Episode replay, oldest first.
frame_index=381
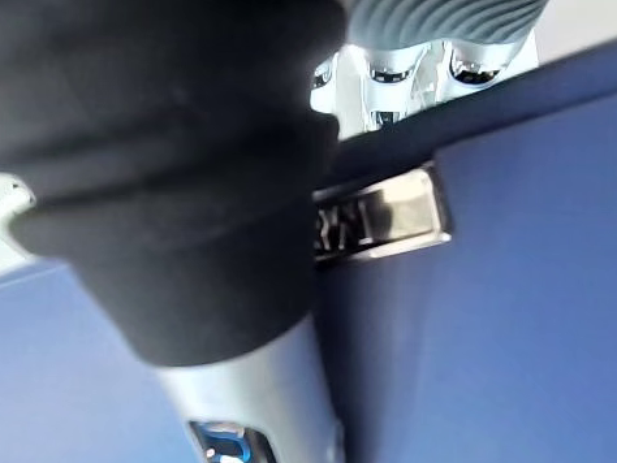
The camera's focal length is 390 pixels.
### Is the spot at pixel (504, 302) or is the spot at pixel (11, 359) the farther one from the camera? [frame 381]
I'd go with the spot at pixel (11, 359).

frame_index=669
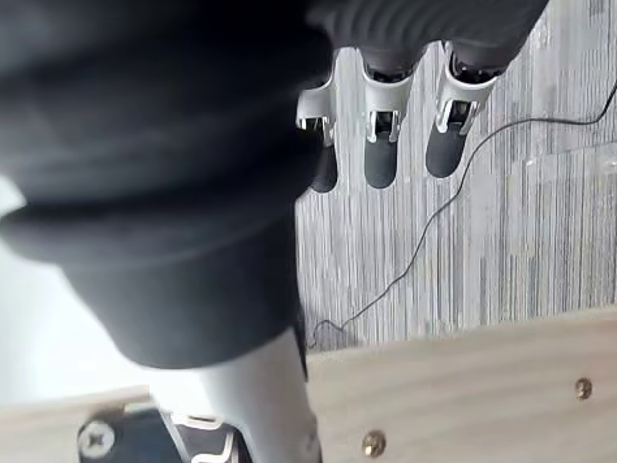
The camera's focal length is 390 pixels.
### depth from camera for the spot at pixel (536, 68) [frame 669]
It's about 83.1 centimeters away.

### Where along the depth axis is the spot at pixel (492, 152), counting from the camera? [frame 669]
86.3 centimeters, roughly.

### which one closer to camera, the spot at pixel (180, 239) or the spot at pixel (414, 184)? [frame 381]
The nearer one is the spot at pixel (180, 239).

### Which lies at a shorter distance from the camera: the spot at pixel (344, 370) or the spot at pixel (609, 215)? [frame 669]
The spot at pixel (344, 370) sits closer.

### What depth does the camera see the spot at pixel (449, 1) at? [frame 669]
Roughly 7.1 centimeters from the viewpoint.

